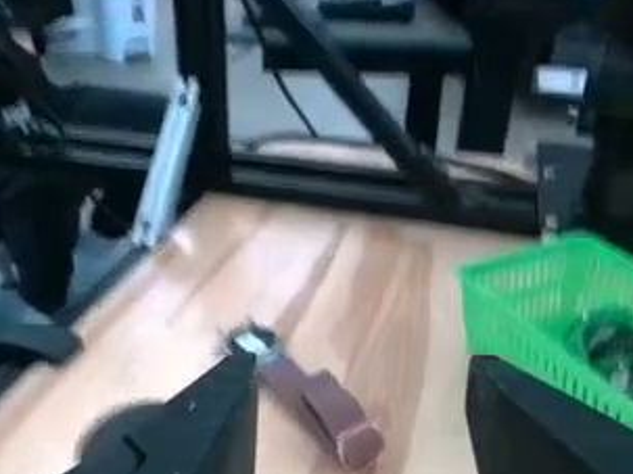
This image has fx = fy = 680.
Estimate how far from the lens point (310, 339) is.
449 millimeters
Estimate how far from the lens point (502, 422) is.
90 millimeters
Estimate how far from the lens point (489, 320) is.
404 millimeters
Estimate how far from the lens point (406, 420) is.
383 millimeters
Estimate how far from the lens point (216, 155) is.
631 millimeters
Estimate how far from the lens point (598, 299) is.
455 millimeters
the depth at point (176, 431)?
76 millimeters
